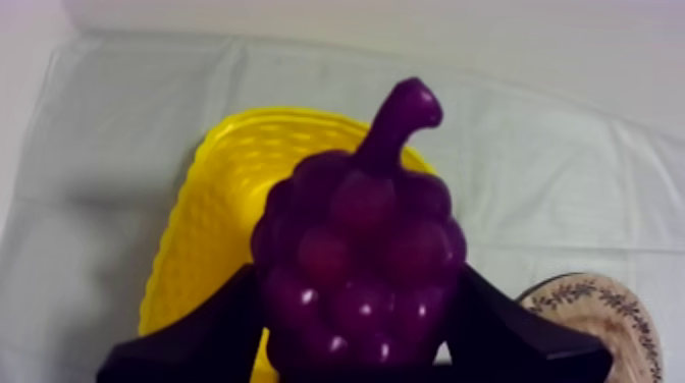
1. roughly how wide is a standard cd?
about 12 centimetres
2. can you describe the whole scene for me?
a black gripper is holding a shiny purple toy bunch of grapes with a thick stem. behind it there's a yellow basket on a pale, creased cloth, and a round wooden piece with a leafy border sits at the lower right. the background behind the cloth is a plain pale surface.
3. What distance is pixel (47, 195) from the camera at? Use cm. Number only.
36
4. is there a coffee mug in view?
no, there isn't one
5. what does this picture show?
it shows a gripper holding a purple plastic-looking bunch of grapes in front of a yellow basket on a light cloth.
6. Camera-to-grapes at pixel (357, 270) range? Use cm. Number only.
10
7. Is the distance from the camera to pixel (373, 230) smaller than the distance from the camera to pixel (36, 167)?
yep
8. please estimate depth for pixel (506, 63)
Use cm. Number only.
45
